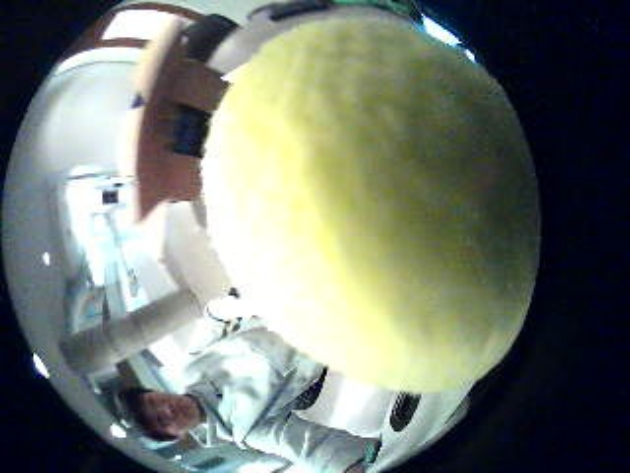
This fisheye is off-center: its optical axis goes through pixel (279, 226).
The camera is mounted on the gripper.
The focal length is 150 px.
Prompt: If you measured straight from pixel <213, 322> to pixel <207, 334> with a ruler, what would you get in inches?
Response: about 2.4 in

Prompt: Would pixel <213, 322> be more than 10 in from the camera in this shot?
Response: yes

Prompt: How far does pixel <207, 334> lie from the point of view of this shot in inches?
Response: about 21.0 in

